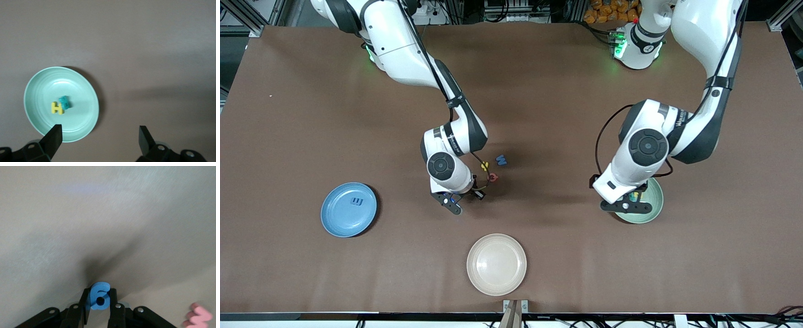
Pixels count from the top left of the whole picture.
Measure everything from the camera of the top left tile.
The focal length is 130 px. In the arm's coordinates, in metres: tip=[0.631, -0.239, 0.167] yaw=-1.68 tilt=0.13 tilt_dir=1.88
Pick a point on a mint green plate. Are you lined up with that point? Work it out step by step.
Mint green plate: at (44, 91)
Where the gripper would land: (113, 97)
Gap right in the image: about -0.185 m
Gap up in the image: about 0.015 m
Image right, in the arm's axes = (cos(yaw), sin(yaw)) = (cos(-1.68), sin(-1.68)) = (-0.109, -0.994)
Image up, in the arm's axes = (-sin(yaw), cos(yaw)) = (0.994, -0.109)
Move = gap right * image right + gap up * image up = -0.185 * (-0.109, -0.994) + 0.015 * (0.994, -0.109) = (0.035, 0.182) m
Target = tip + move = (0.631, -0.239) + (0.035, 0.182) = (0.666, -0.057) m
Distance to move = sqrt(0.035^2 + 0.182^2) = 0.185 m
Lined up (within 0.02 m)? 0.185 >= 0.02, so no
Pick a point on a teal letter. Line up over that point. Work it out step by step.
Teal letter: at (64, 102)
Where the gripper would land: (113, 97)
Gap right in the image: about -0.122 m
Gap up in the image: about -0.011 m
Image right, in the arm's axes = (cos(yaw), sin(yaw)) = (cos(-1.68), sin(-1.68)) = (-0.109, -0.994)
Image up, in the arm's axes = (-sin(yaw), cos(yaw)) = (0.994, -0.109)
Move = gap right * image right + gap up * image up = -0.122 * (-0.109, -0.994) + (-0.011) * (0.994, -0.109) = (0.002, 0.122) m
Target = tip + move = (0.631, -0.239) + (0.002, 0.122) = (0.633, -0.117) m
Distance to move = sqrt(0.002^2 + 0.122^2) = 0.122 m
Lined up before moving (within 0.02 m)? 0.122 >= 0.02, so no
